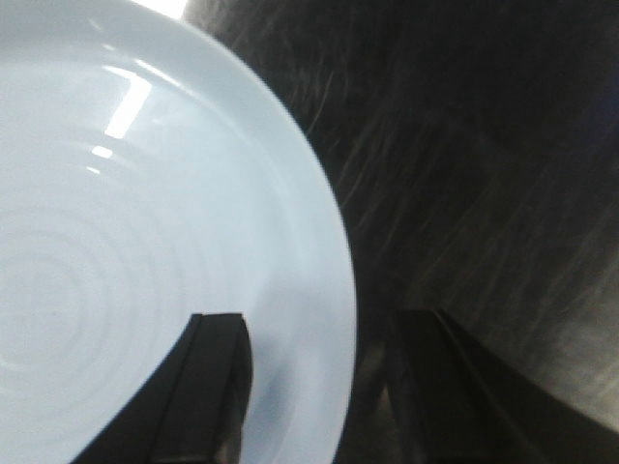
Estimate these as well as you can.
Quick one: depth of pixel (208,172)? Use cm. 16.0 cm from the camera.
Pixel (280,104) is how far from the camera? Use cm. It's roughly 16.5 cm from the lens.
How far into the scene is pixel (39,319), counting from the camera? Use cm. Approximately 15.2 cm.
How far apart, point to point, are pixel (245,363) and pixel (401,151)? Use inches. 3.7 in
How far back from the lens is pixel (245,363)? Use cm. Looks like 9.9 cm.
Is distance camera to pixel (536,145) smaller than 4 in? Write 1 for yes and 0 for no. 0
